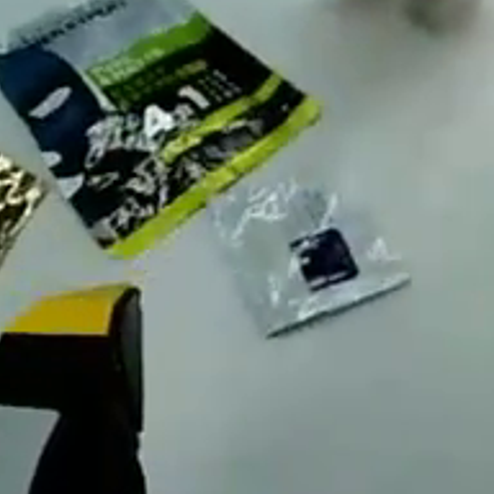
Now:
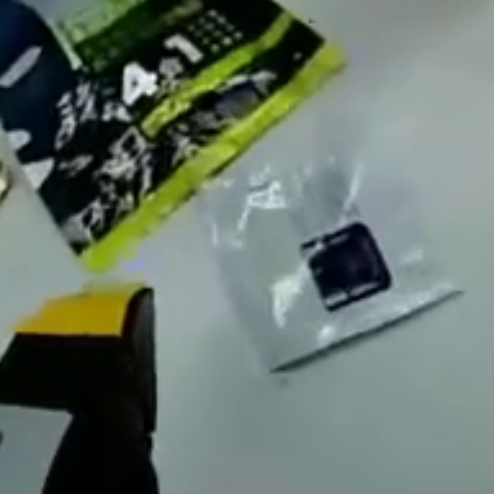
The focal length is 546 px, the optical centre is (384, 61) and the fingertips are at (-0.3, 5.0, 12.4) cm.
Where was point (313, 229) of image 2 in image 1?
[299, 232]
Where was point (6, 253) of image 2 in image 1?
[37, 247]
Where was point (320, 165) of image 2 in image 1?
[303, 189]
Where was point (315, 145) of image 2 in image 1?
[298, 175]
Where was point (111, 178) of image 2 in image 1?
[134, 192]
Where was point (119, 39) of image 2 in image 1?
[140, 87]
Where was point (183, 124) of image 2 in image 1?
[195, 154]
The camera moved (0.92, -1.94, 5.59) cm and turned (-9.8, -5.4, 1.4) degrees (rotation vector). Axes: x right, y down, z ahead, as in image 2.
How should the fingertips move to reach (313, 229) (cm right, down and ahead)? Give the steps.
Match in image 1: (299, 232)
Lens distortion: small
Without the rotation = (299, 232) rotated by (9.8, 5.4, -1.4) degrees = (356, 134)
Shift in y = 134 - 229 = -95 px
Pixels from centre = 134 - 61 = 73 px
Depth = (focal length * move down - pixels from centre * move ahead) / shift = (546 * (-1.94) - 73 * 5.59) / (-95) = (-1059.24 - 408.07) / (-95) = -1467.31 / (-95) = 15.4 cm
Right of the camera ≈ -2.1 cm
Down from the camera ≈ 5.0 cm
Offset = (right, down, depth) - fingertips = (-2.1, 5.0, 15.4) - (-0.3, 5.0, 12.4) = (-1.8, 0.0, 3.0) cm
If I closed now, would that point be between the fingertips? no
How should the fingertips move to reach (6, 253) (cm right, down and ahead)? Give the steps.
Match in image 1: (37, 247)
Lens distortion: too large to triangulate
Depth ≈ 14.3 cm
Right of the camera ≈ -12.8 cm
Down from the camera ≈ 6.5 cm
Offset = (right, down, depth) - fingertips = (-12.8, 6.5, 14.3) - (-0.3, 5.0, 12.4) = (-12.5, 1.5, 1.9) cm
If I closed now, would that point be between the fingertips? no
